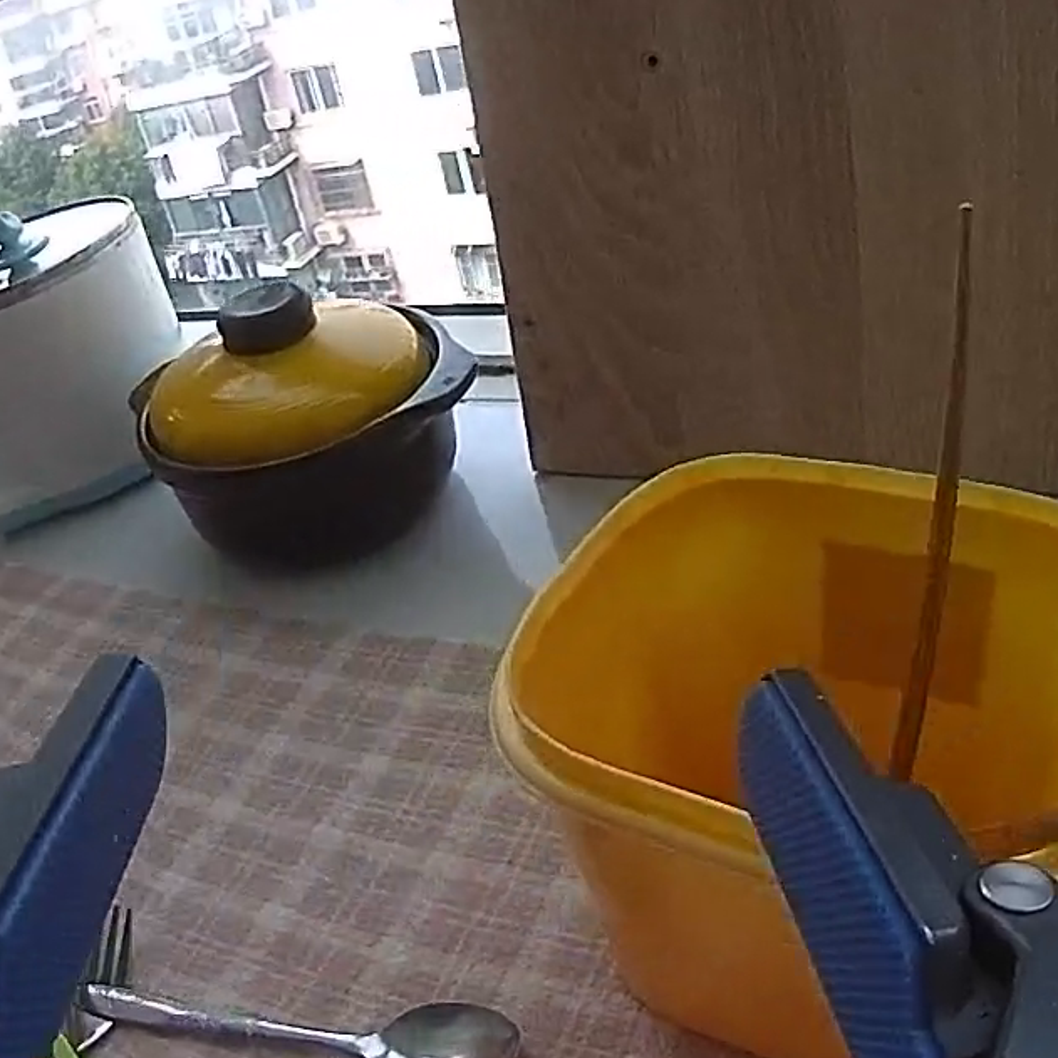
**If the image were rotated a full 360 degrees, which side would the yellow lid be on, left or right?**
left

**Stitching this image onto the right end of a panorama, would the yellow lid sit nearer the stitch line than the far edge?**
yes

**From the viewpoint of someone looking out from the camera, is the yellow tub near <735, 567> on their left or right?**
right

